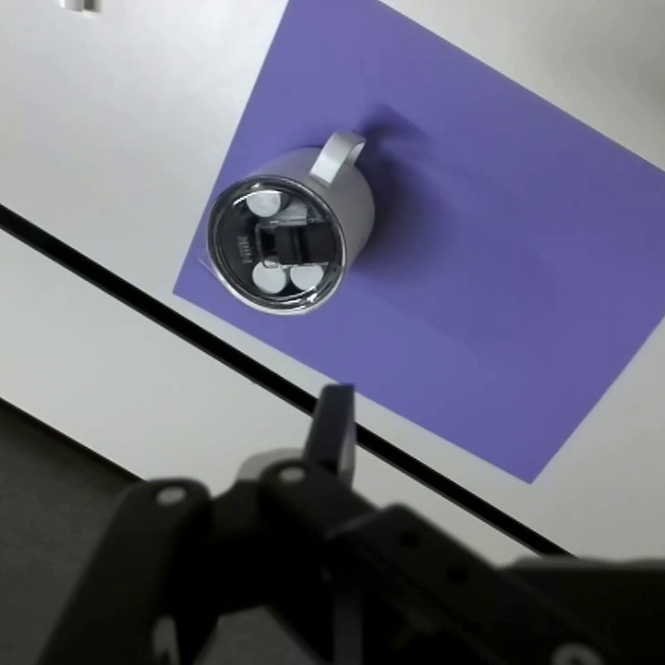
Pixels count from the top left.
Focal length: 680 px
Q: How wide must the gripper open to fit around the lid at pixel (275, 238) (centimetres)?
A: The lid at pixel (275, 238): about 8.1 cm.
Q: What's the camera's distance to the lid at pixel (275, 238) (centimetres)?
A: The camera is 40.2 cm from the lid at pixel (275, 238).
